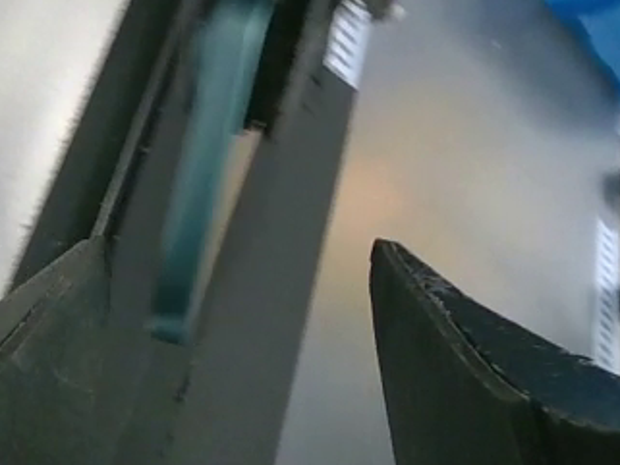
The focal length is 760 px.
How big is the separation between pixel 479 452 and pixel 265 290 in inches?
13.08

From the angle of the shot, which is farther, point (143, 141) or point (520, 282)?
point (520, 282)

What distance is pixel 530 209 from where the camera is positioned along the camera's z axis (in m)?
0.640

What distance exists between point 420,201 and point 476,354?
44.4 cm

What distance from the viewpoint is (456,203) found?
563 millimetres

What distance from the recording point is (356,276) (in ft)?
1.546

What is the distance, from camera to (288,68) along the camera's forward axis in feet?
0.521

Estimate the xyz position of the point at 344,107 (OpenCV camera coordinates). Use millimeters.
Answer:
(22, -80, 483)

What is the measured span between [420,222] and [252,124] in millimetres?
371

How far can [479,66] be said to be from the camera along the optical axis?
62.2cm

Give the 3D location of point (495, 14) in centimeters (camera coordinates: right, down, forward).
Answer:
(16.0, -18.9, 65.5)

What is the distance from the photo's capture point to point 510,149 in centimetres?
63.5

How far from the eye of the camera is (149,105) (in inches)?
15.05

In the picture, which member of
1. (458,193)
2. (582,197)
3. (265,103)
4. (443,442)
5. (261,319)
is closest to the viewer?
(443,442)

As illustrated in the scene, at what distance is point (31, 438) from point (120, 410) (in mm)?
255

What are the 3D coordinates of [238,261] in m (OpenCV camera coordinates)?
(-0.038, 0.015, 0.402)

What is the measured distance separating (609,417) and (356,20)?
0.472 meters

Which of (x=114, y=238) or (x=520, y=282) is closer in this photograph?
(x=114, y=238)

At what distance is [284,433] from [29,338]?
0.329 metres

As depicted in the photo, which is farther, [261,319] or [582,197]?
[582,197]

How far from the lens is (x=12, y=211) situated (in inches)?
12.57

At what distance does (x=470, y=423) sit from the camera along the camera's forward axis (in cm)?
8.6

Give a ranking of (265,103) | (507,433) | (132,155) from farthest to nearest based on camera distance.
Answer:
(132,155), (265,103), (507,433)
